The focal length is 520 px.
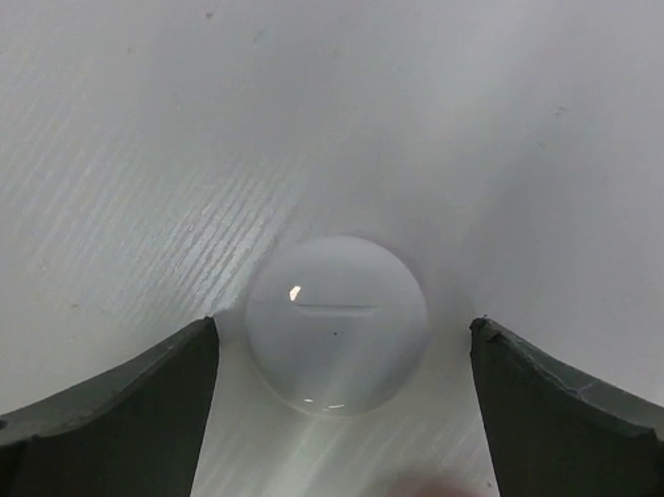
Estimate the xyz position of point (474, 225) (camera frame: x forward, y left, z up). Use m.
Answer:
(0.148, -0.041, 0.007)

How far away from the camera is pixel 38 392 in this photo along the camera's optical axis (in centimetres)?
15.5

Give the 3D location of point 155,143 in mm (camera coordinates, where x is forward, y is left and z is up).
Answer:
(152, 50, 30)

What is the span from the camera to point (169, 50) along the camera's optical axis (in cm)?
15.1

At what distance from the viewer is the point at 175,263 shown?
0.15 m

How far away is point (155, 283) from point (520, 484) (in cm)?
10.9

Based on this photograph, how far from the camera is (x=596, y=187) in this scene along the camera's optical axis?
0.480 feet

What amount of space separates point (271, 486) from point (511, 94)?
5.26 inches

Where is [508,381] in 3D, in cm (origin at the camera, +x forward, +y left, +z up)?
(11.2, -3.9, -2.9)

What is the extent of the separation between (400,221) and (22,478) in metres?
0.11

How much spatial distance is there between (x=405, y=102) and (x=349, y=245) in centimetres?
4.3

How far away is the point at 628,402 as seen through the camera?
0.276ft

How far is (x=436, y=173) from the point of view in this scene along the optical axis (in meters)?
0.15

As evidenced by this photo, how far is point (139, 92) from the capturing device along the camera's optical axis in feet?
0.50

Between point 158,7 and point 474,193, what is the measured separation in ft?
0.34

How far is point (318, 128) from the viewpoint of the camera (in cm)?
15.0

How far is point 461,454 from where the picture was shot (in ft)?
0.49

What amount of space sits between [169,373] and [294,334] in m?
0.05
